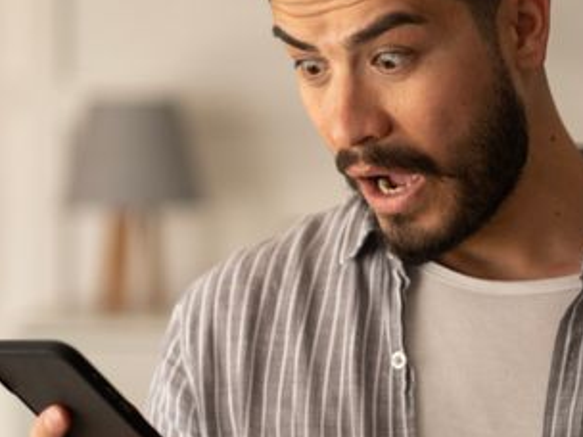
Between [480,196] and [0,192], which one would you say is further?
[0,192]

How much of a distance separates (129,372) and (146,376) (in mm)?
39

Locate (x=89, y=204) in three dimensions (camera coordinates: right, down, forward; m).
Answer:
(-0.38, -0.03, 3.22)

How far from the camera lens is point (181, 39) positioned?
3447 millimetres

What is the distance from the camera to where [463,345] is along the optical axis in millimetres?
1560

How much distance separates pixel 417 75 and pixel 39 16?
2135 mm

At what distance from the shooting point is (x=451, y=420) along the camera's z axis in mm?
1530

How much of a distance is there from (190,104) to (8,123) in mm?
378

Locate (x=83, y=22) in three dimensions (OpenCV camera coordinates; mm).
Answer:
(-425, -403, 3479)

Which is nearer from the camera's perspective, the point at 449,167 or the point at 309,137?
the point at 449,167

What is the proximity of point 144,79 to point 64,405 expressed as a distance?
2.15 metres

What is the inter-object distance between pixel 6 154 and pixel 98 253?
0.91 feet

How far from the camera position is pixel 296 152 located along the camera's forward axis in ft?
11.2

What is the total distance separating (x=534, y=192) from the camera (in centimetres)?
161

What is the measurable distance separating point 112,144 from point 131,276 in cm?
32

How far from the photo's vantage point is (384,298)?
160 centimetres

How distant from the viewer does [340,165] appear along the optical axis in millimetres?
1444

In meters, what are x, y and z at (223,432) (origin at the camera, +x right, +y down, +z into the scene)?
(-0.06, 0.20, 1.59)

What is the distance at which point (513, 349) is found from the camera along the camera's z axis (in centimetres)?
156

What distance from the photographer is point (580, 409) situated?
1511mm
